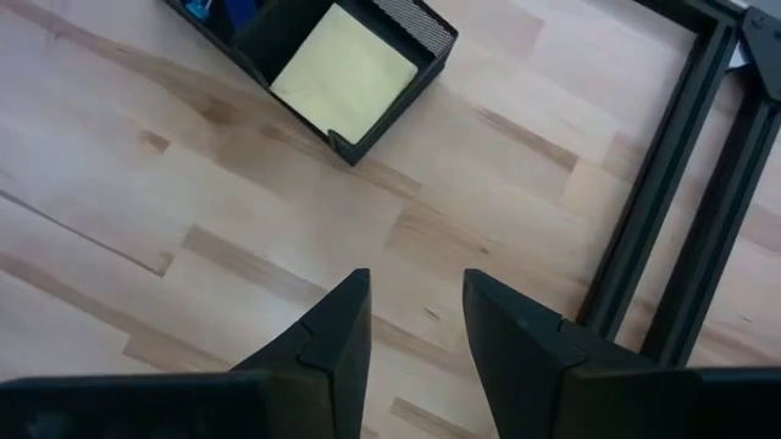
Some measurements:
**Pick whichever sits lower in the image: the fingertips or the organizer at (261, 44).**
the fingertips

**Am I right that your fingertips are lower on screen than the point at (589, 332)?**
no

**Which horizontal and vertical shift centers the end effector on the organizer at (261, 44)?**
98 millimetres left, 71 millimetres up

